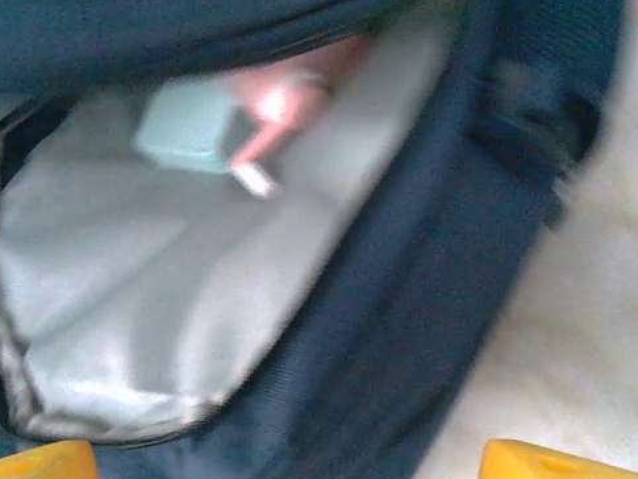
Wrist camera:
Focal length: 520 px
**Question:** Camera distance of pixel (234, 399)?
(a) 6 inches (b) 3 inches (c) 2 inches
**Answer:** a

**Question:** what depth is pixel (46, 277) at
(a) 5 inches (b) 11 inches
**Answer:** b

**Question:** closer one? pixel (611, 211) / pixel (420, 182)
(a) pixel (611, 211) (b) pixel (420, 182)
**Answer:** b

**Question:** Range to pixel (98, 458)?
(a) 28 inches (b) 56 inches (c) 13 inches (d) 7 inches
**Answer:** d

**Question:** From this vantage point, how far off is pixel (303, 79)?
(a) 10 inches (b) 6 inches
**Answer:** a

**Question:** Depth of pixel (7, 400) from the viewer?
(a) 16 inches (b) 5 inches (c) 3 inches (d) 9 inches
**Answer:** d

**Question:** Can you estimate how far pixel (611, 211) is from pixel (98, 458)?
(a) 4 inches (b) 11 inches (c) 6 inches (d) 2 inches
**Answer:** b

